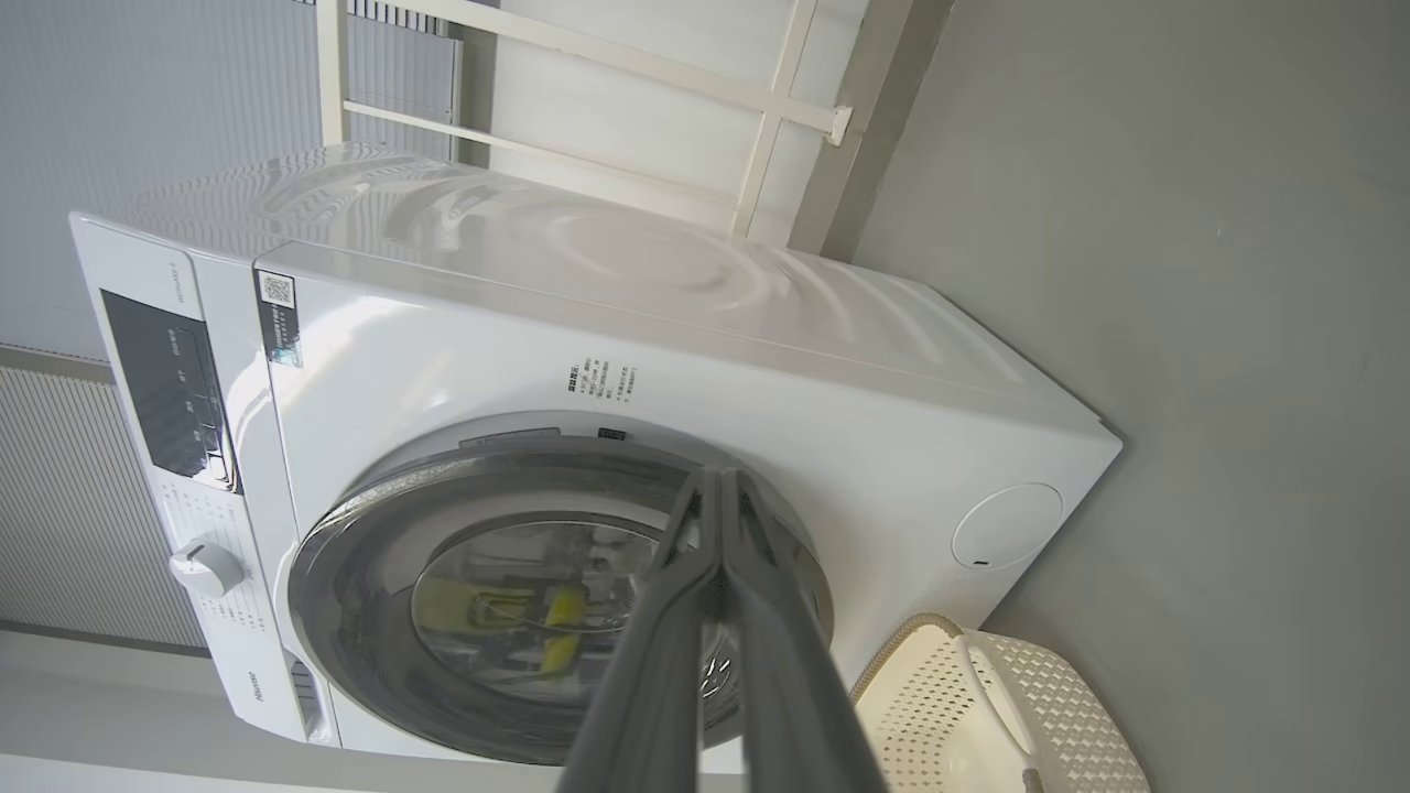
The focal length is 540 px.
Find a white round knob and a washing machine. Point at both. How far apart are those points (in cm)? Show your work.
White round knob: pixel (207, 571), depth ≈ 42.7 cm
Washing machine: pixel (443, 354), depth ≈ 35.6 cm
Gap in the image plane ≈ 29.6 cm
Depth gap = 42.7 − 35.6 = 7.1 cm
Distance = √(gap in the image plane² + depth gap²) = √(29.6² + 7.1²) = 30.4 cm
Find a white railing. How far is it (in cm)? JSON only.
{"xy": [771, 100], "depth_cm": 97.2}
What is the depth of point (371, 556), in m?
0.372
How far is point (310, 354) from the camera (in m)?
0.348
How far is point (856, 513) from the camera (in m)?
0.465
